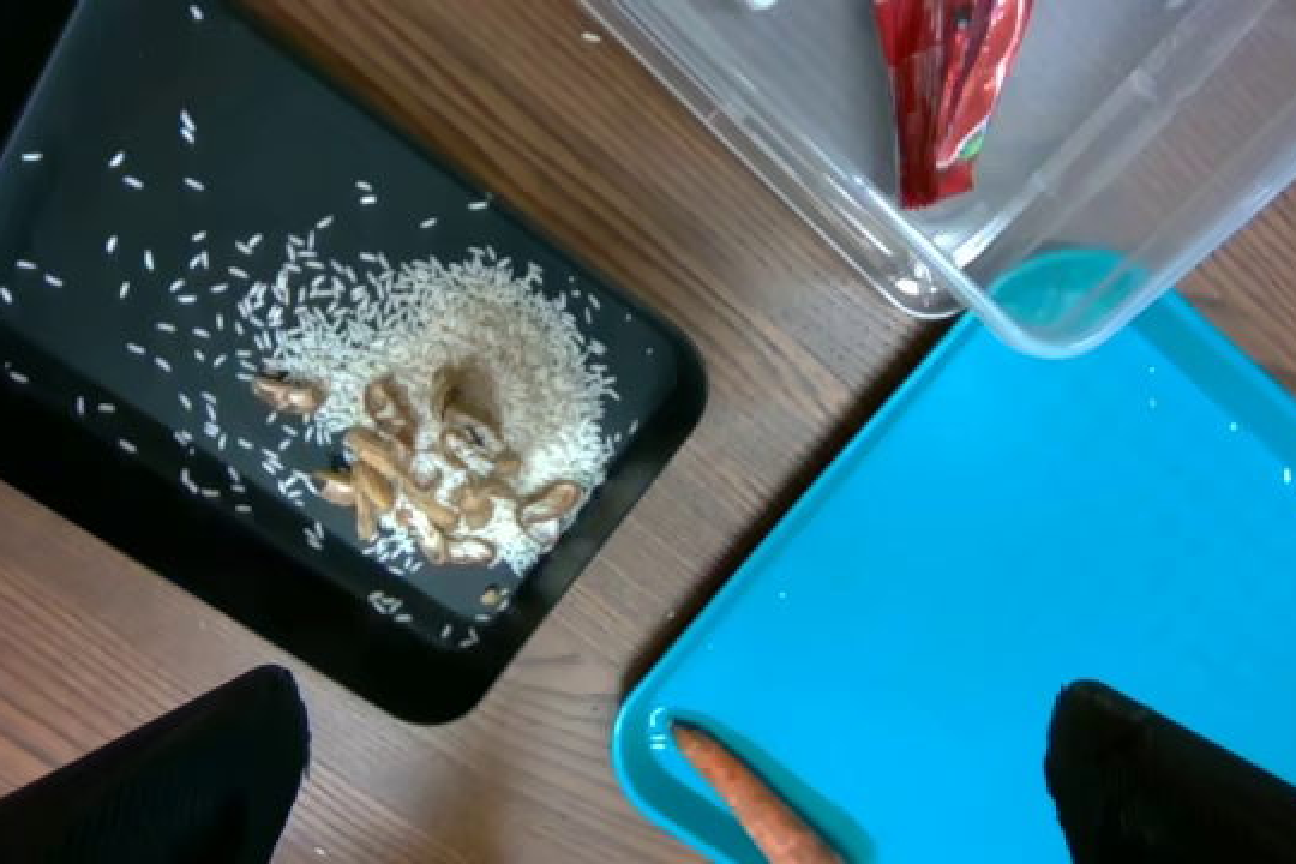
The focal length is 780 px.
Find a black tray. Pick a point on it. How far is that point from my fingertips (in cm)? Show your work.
Where the fingertips would meet: at (671, 710), depth ≈ 9.5 cm
Black tray: at (61, 80), depth ≈ 27.4 cm
Forward = object depth - fingertip depth = 27.4 - 9.5 = 17.9 cm
Right of the fingertips ≈ -21.9 cm
Down from the fingertips ≈ -16.0 cm
Distance = √(forward² + right² + down²) = √(17.9² + (-21.9)² + (-16.0)²) = 32.5 cm
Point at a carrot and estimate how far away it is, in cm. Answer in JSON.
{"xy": [750, 802], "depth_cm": 33.9}
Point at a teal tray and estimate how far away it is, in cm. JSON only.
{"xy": [1090, 517], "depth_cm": 32.3}
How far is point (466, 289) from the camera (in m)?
0.294
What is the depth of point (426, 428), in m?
0.299
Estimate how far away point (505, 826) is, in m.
0.363
